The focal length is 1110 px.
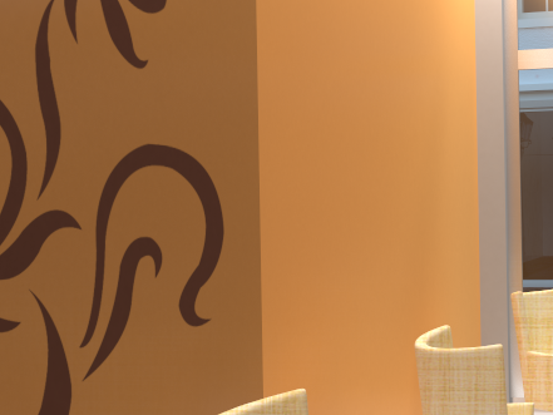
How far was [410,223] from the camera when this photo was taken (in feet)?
20.7

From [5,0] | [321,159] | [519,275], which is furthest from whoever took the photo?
[519,275]

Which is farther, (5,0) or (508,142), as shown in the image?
(508,142)

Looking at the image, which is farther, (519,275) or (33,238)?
(519,275)

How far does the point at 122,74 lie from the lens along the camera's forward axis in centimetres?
338

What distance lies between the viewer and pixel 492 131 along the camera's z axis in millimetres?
7977

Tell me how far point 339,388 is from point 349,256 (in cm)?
62

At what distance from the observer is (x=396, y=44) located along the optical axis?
20.0ft

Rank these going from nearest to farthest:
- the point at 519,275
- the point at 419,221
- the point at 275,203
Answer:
1. the point at 275,203
2. the point at 419,221
3. the point at 519,275

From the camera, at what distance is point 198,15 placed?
385 cm

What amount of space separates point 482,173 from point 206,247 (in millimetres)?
4494

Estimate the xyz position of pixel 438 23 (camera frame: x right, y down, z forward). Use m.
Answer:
(1.02, -1.17, 6.99)

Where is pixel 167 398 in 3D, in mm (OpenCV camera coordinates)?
(-341, 605, 3604)

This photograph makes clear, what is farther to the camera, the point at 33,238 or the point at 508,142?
the point at 508,142

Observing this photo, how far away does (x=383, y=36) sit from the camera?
5.86m

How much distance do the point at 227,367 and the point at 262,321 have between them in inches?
13.8

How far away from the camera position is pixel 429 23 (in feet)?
22.2

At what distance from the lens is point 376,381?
565 centimetres

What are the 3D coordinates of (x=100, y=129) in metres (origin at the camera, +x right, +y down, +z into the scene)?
(-0.50, -0.22, 3.26)

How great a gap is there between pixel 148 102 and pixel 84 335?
0.78 metres

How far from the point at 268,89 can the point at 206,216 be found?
754 millimetres

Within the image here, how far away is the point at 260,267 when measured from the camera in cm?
430

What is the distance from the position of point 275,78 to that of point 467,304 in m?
3.61
